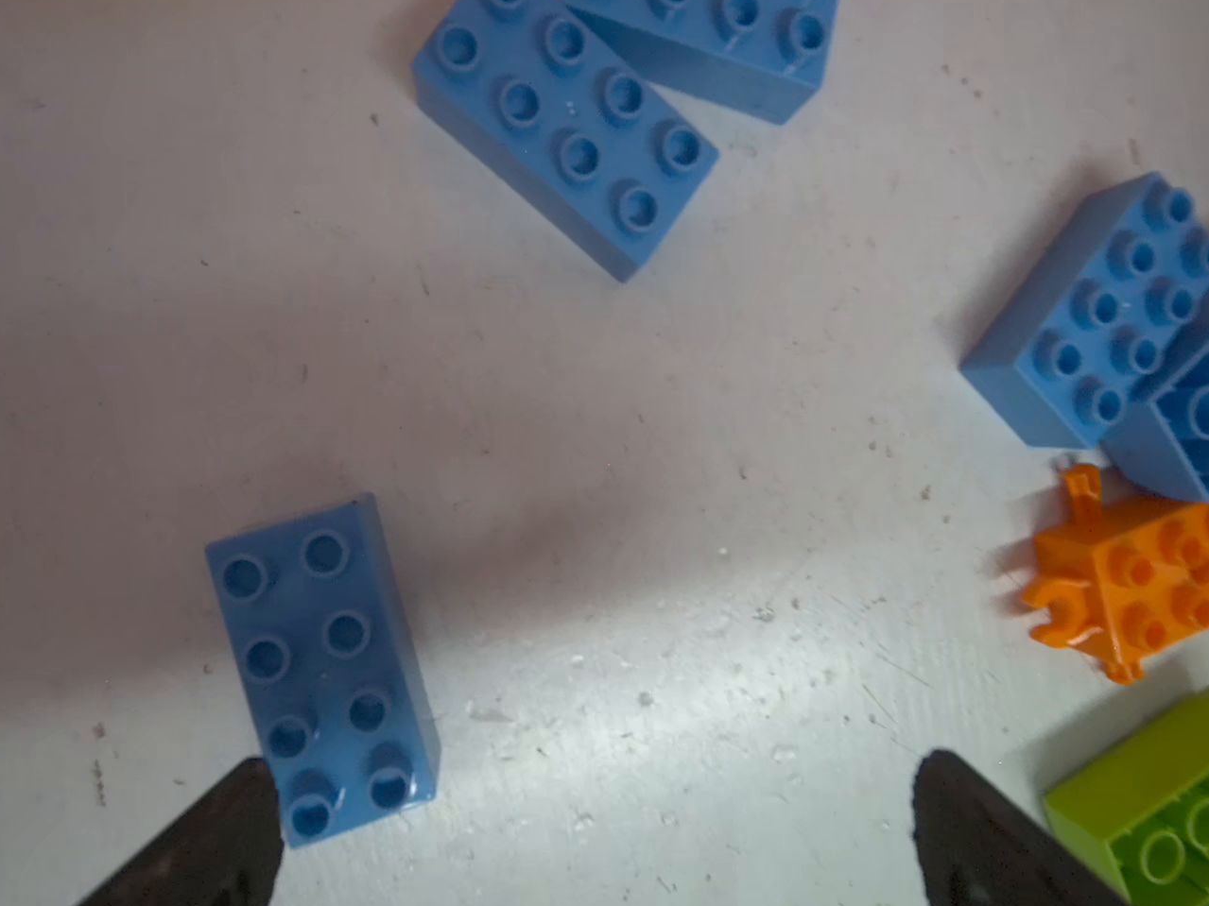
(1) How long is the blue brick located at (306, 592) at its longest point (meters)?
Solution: Somewhere around 0.063m.
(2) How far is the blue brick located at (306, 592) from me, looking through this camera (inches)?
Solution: Estimated at 5.2in.
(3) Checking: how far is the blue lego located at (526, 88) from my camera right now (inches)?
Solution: 5.3in.
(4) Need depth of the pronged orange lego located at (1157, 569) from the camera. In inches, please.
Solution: It's 6.4in away.
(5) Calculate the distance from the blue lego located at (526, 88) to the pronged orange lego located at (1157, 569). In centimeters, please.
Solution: Somewhere around 19.2cm.
